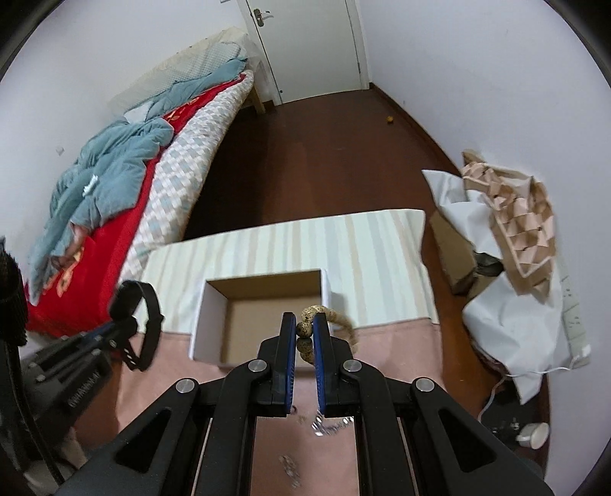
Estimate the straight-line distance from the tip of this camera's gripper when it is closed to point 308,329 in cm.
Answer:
1.0

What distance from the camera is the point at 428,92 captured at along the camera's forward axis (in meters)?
0.882

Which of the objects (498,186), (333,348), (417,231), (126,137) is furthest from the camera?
(126,137)

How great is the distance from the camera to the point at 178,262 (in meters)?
0.453

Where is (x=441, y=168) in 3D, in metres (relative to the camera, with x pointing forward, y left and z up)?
(1.030, -0.731, 0.480)

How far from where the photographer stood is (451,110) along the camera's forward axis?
0.752m

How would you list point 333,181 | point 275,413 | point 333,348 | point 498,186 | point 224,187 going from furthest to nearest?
point 224,187
point 333,181
point 498,186
point 333,348
point 275,413

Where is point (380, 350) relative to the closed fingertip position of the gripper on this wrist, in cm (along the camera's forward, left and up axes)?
(15.7, -10.1, -8.5)

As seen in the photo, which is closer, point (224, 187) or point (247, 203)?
point (247, 203)

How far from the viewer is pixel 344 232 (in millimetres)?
399

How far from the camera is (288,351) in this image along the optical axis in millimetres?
85

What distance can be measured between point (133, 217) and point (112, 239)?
89 millimetres

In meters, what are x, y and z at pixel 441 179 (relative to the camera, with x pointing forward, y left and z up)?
(0.725, -0.505, 0.293)

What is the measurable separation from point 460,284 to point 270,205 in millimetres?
900

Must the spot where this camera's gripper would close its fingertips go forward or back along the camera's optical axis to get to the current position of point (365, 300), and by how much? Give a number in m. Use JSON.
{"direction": "forward", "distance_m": 0.199}

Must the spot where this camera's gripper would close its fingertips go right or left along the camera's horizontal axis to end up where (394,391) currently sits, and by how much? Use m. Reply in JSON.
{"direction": "right", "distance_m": 0.028}

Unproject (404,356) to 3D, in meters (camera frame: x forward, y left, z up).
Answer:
(0.273, -0.133, -0.129)

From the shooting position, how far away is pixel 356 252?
1.224ft

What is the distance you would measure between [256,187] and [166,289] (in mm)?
930

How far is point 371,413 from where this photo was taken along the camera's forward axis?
51 millimetres

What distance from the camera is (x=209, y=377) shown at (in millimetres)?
312

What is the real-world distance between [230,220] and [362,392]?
46.04 inches

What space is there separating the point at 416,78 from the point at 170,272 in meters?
1.484

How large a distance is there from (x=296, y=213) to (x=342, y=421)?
0.922m

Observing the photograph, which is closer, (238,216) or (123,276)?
(123,276)

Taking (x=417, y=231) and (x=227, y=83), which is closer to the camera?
(x=417, y=231)

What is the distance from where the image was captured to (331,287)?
35.1 cm
